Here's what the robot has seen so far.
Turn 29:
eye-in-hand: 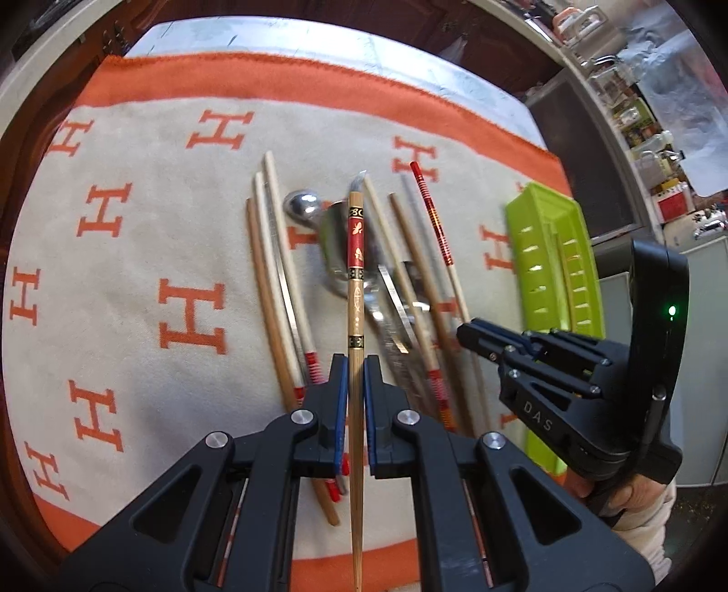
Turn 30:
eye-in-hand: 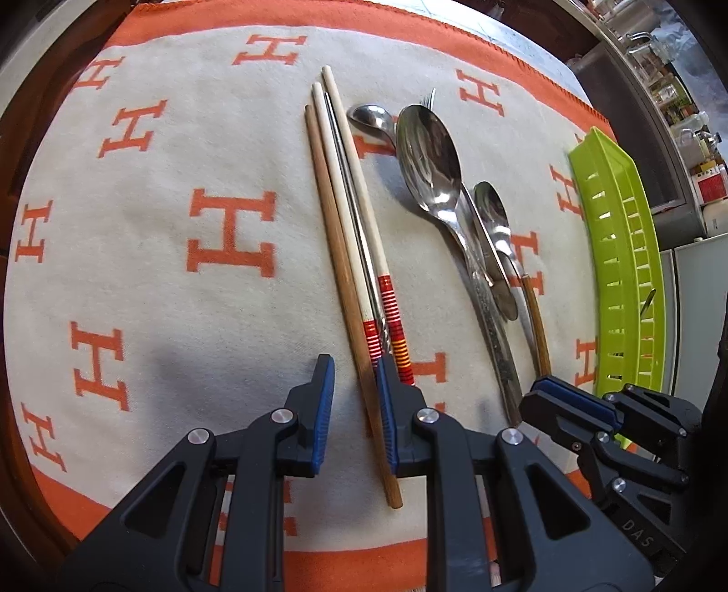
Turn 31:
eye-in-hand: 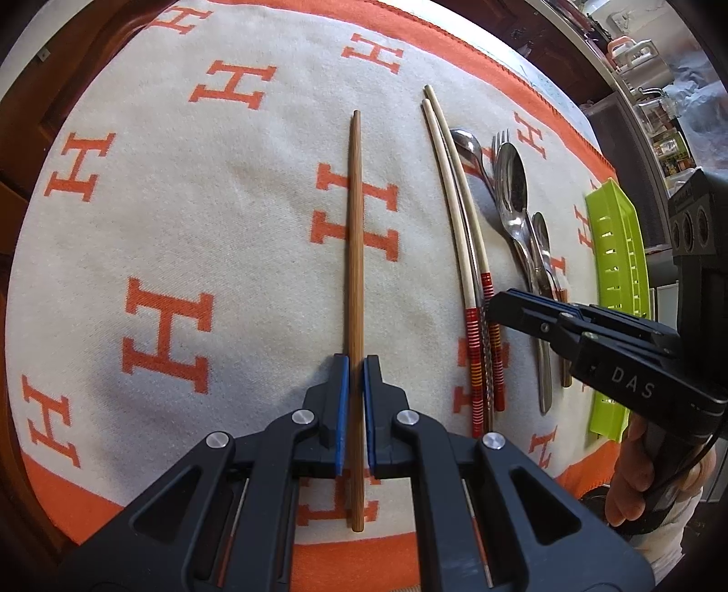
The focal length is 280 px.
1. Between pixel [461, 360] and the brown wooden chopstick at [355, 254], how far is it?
Close to 81 millimetres.
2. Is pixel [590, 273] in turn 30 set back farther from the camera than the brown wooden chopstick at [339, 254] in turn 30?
yes
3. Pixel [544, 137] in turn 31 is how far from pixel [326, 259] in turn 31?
276 millimetres or so.
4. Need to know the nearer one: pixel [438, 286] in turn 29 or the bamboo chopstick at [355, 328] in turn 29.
The bamboo chopstick at [355, 328] in turn 29 is closer.
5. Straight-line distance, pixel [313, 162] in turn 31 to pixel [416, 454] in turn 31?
~131 millimetres
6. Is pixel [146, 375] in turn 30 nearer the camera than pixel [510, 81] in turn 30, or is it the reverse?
Pixel [146, 375] in turn 30 is closer.
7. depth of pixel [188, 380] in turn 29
I'd estimate 138 millimetres.
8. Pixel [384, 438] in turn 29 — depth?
71 millimetres.
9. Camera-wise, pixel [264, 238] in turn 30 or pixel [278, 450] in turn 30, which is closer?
Pixel [278, 450] in turn 30 sits closer.
